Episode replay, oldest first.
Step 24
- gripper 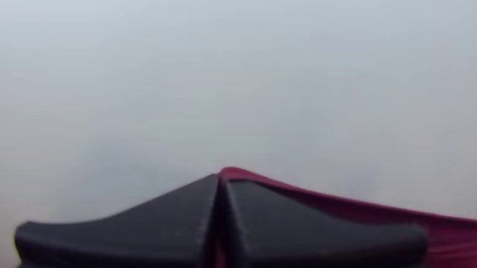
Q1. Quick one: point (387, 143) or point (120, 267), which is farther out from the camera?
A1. Point (387, 143)

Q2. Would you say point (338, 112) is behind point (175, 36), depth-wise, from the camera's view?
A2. Yes

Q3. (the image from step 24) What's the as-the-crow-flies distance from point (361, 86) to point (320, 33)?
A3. Approximately 8.6 centimetres

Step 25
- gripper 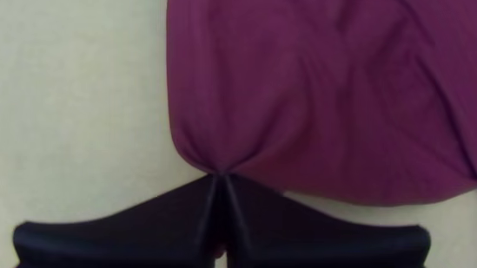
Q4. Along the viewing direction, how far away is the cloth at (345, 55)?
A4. Approximately 21.2 centimetres

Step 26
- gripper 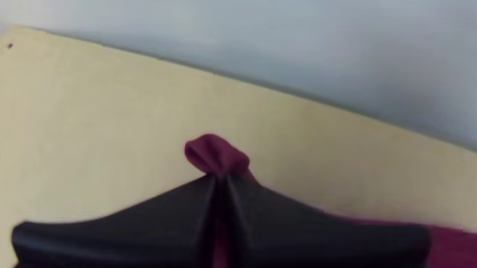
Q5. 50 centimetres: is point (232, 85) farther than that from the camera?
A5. No

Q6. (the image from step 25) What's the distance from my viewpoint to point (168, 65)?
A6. Approximately 19.8 centimetres

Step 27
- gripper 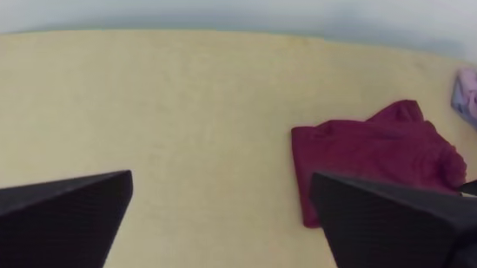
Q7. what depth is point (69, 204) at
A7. Approximately 6.6 centimetres

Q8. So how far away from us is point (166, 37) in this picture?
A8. Approximately 47.5 centimetres

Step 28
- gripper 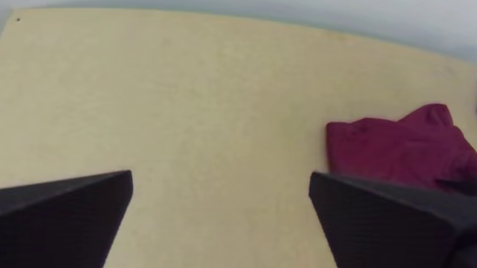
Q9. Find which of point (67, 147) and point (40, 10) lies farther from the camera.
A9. Point (40, 10)

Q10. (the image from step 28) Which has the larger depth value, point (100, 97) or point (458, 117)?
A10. Point (458, 117)

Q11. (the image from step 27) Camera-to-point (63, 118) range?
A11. Approximately 38.2 centimetres

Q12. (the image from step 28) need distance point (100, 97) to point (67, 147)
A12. Approximately 8.3 centimetres

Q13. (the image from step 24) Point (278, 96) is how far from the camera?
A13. Approximately 33.4 centimetres

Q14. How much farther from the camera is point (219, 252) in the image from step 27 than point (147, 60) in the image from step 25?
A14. 15.1 centimetres

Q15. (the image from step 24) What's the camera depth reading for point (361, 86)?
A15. Approximately 35.7 centimetres

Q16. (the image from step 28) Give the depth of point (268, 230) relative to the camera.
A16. Approximately 35.3 centimetres

